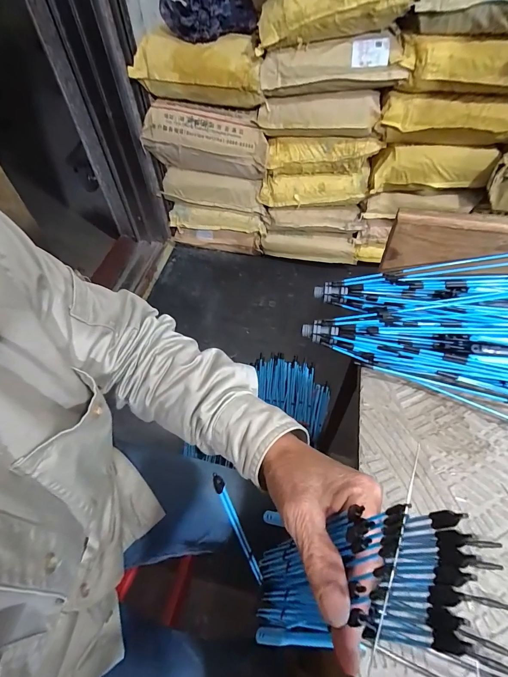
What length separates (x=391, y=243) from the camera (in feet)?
1.264

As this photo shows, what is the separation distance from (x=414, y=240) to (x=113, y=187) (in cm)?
140.8

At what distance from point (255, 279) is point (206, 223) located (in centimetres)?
31.3

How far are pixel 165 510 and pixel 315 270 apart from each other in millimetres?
1214

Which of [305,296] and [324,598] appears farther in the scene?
[305,296]

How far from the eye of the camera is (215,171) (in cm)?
129.2

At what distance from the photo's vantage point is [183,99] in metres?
1.123

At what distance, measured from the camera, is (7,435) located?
0.200 m

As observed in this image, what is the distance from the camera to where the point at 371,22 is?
91.2 cm

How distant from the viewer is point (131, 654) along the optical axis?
38.9cm

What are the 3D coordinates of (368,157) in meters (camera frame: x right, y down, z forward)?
(0.409, -0.646, 1.216)

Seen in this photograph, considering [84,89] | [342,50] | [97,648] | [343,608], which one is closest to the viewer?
[343,608]

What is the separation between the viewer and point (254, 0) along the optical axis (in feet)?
3.506

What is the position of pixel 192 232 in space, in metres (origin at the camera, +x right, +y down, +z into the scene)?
(-0.272, -0.468, 1.503)

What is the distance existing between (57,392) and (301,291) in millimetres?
1244

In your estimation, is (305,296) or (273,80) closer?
(273,80)

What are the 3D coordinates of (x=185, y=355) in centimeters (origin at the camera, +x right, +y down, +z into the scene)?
(-6.6, 1.6, 32.5)

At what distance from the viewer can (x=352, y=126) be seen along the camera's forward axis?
1099 mm

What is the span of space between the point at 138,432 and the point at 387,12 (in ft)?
3.885

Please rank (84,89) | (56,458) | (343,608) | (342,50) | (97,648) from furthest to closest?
(84,89) → (342,50) → (97,648) → (56,458) → (343,608)

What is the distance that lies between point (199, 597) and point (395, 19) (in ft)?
5.158

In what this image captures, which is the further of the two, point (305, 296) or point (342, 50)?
point (305, 296)

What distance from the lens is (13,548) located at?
0.189 metres
